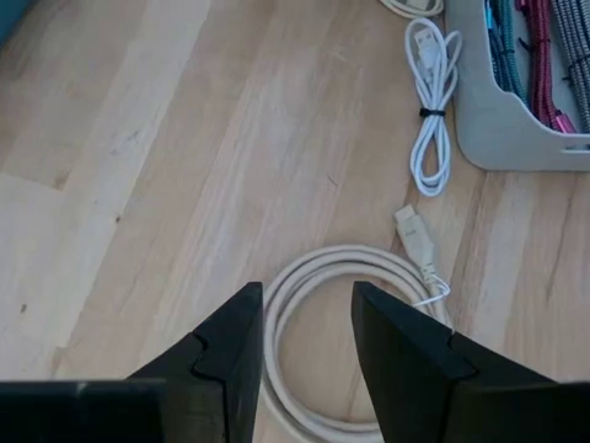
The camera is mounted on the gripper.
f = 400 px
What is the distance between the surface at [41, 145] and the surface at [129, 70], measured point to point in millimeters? 85 mm
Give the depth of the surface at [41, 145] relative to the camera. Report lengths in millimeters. 275 mm
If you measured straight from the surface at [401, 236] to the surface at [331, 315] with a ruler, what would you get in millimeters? 73 mm
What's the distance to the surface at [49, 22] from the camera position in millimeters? 293 mm
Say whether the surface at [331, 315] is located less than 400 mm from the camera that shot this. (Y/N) Y
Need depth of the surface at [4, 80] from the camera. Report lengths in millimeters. 281 mm
